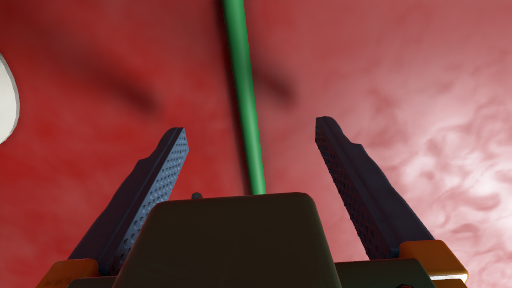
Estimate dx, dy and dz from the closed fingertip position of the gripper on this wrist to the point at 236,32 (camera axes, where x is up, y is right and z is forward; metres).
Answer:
(0.056, -0.007, -0.020)

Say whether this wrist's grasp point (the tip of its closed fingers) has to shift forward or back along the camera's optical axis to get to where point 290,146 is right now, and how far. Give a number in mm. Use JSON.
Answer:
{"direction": "forward", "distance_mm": 28}

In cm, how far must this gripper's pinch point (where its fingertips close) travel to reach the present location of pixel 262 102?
2.6

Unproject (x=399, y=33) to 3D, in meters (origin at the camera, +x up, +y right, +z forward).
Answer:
(0.067, 0.087, 0.161)

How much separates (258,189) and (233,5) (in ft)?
0.404

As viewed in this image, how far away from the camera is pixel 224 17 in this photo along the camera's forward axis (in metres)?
0.148

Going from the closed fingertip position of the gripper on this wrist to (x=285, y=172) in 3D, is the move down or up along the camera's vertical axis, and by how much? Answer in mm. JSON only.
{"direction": "down", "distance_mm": 28}

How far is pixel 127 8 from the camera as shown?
15.2 centimetres

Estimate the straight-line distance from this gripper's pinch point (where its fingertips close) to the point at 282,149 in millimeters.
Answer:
38

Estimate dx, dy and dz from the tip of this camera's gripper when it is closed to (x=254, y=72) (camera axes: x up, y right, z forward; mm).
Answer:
(39, 2, 2)

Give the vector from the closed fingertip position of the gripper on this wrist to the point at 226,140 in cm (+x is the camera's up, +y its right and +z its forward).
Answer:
(-0.4, -1.8, 2.5)

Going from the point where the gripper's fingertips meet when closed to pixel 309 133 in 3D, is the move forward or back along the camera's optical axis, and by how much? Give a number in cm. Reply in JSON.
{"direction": "forward", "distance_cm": 2.3}

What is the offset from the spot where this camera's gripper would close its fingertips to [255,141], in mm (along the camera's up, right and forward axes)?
(-5, 3, 13)

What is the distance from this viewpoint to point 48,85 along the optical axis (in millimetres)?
172

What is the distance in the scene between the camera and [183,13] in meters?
0.154

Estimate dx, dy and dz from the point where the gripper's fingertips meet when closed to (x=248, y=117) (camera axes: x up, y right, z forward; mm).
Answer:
(11, -1, 4)

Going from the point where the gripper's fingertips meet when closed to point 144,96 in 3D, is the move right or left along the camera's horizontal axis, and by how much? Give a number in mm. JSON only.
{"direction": "left", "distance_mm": 71}

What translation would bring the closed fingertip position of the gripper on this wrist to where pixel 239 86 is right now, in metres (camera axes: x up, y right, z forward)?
(0.029, -0.007, -0.005)
